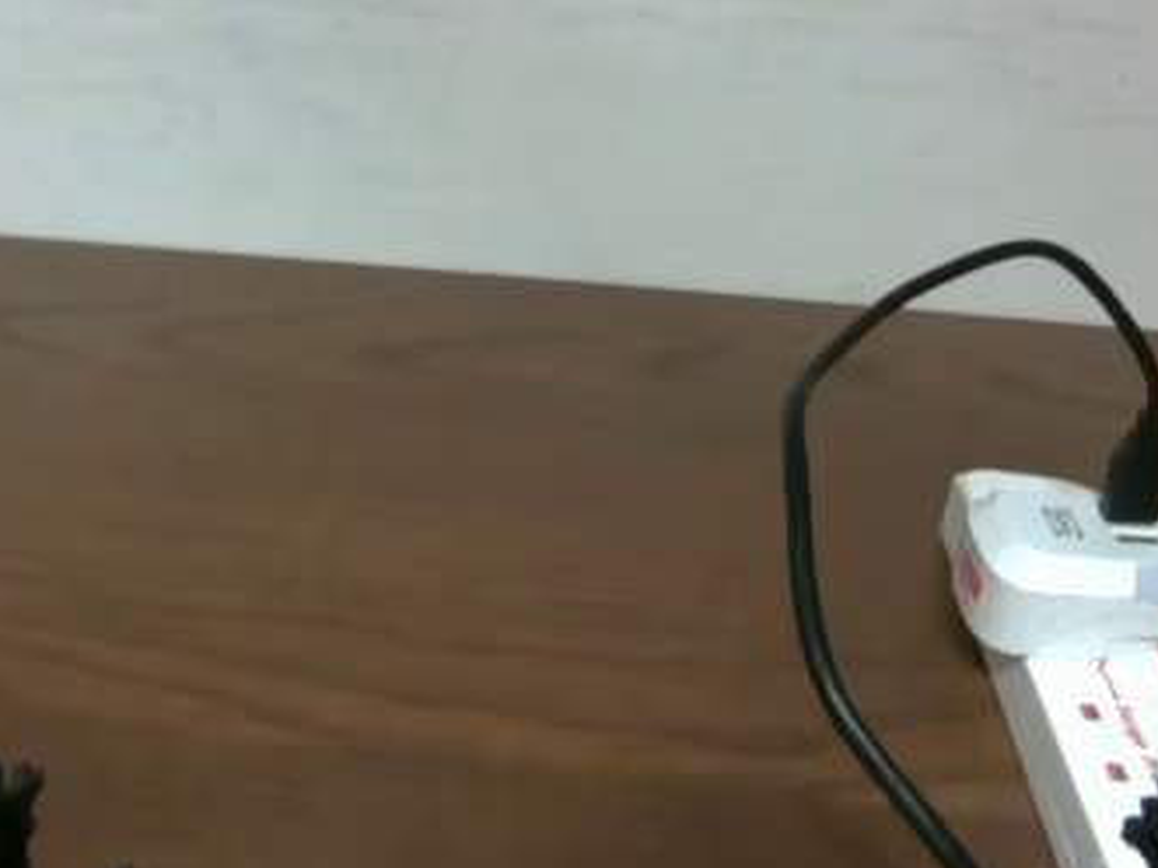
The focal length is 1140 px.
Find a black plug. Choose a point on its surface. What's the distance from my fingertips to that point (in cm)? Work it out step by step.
Where the fingertips would meet: at (568, 863), depth: about 9.5 cm
Black plug: at (1135, 488), depth: about 33.5 cm
Ahead = object depth - fingertip depth = 33.5 - 9.5 = 24.0 cm
Right of the fingertips: about 16.8 cm
Down from the fingertips: about -2.3 cm
Distance = sqrt(ahead^2 + right^2 + down^2) = sqrt(24.0^2 + 16.8^2 + (-2.3)^2) = 29.4 cm
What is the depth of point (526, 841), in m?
0.299
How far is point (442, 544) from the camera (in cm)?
40.8
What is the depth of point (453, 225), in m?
0.600
